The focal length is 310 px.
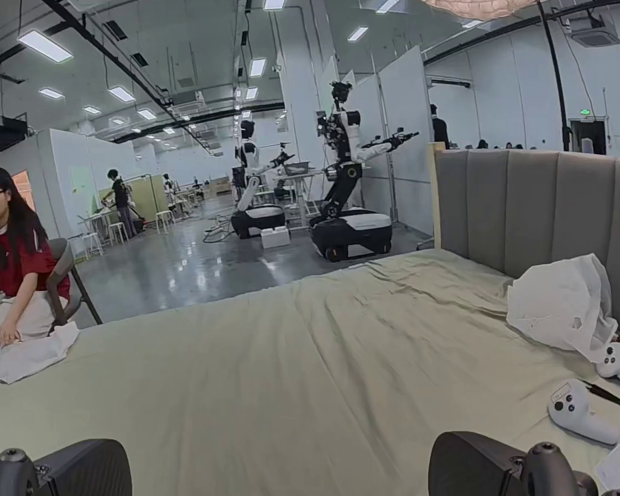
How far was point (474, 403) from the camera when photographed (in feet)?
1.293

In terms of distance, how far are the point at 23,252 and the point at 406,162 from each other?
10.140 feet

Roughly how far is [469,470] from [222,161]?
732.2 centimetres

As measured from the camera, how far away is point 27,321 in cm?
89.2

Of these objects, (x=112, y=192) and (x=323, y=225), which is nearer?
(x=323, y=225)

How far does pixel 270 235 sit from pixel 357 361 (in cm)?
295.6

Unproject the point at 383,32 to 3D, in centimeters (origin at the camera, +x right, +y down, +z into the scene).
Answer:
(179.4, -515.5, 634.7)

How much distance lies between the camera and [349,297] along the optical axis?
82.1 cm

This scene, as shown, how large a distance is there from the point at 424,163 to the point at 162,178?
562.8cm

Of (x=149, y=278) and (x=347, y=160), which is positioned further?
(x=149, y=278)

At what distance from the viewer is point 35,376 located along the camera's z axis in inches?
22.35

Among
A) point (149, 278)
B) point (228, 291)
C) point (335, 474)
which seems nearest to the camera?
point (335, 474)

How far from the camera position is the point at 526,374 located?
42.5 cm

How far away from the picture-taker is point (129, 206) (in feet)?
19.787

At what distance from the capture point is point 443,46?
658.8 centimetres

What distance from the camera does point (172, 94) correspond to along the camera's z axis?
6.688 metres

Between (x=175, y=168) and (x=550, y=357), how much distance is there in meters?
7.331

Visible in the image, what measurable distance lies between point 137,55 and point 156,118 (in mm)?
1665

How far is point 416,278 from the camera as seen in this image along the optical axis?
870 millimetres

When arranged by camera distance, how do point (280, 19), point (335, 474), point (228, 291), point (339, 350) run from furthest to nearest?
point (280, 19) > point (228, 291) > point (339, 350) > point (335, 474)

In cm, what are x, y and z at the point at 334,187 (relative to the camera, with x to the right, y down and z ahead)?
(21.6, -52.6, 269.1)

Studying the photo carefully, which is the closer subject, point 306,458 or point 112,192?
point 306,458

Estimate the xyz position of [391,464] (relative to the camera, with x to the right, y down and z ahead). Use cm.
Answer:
(10.9, 26.5, 32.1)
